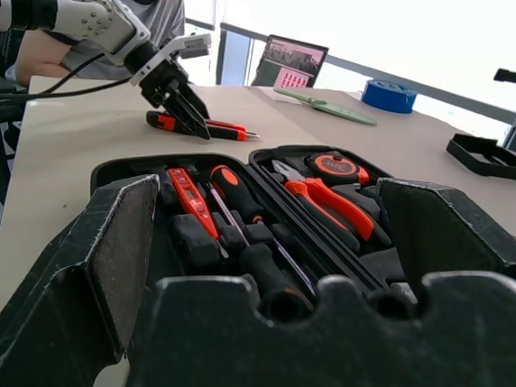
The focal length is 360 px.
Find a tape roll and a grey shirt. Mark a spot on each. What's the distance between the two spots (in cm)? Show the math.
Tape roll: pixel (382, 95), depth ≈ 79.1 cm
Grey shirt: pixel (161, 13), depth ≈ 89.9 cm
Gap across the image ≈ 56.7 cm
Depth gap = 89.9 - 79.1 = 10.8 cm
Straight-line distance = √(gap across the image² + depth gap²) = √(56.7² + 10.8²) = 57.7 cm
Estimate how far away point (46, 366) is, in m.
0.057
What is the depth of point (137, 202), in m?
0.084
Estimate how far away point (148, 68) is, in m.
0.420
